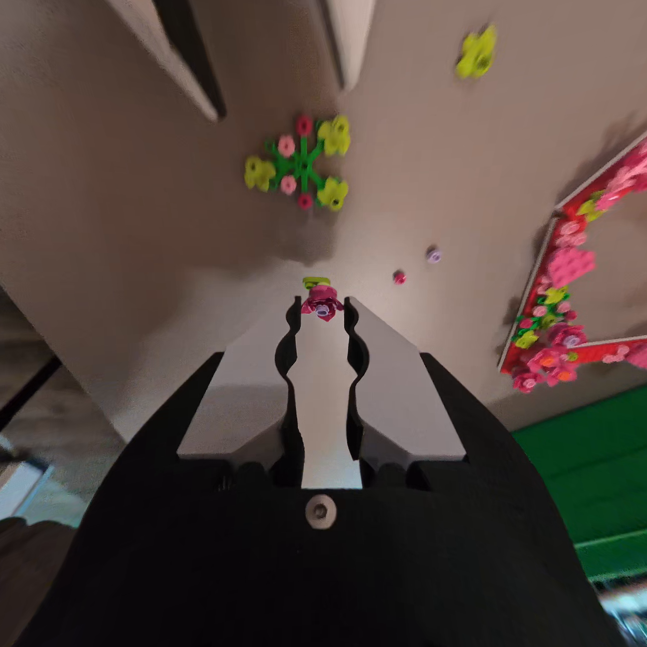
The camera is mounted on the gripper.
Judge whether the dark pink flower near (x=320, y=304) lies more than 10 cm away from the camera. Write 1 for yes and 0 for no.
1
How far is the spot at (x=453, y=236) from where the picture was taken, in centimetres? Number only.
16.4
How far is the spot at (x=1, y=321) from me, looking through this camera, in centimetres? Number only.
106.3
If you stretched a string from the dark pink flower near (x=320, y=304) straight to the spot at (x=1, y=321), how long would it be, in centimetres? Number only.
155.9
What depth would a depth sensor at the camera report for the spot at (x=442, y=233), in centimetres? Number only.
16.2
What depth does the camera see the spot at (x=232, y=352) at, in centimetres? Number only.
9.5
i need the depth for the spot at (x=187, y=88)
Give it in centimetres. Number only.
7.2
